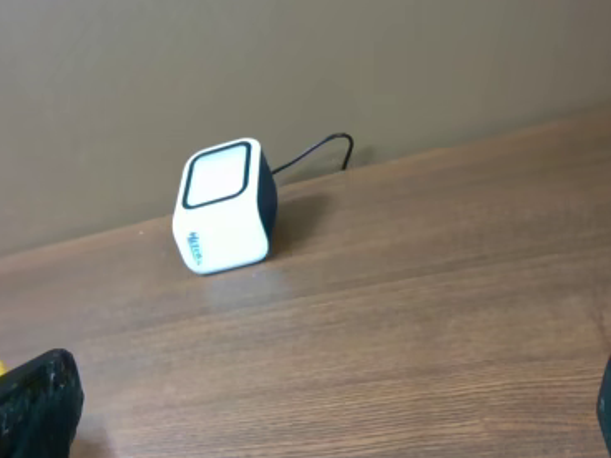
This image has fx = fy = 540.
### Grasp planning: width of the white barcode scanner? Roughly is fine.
10 centimeters

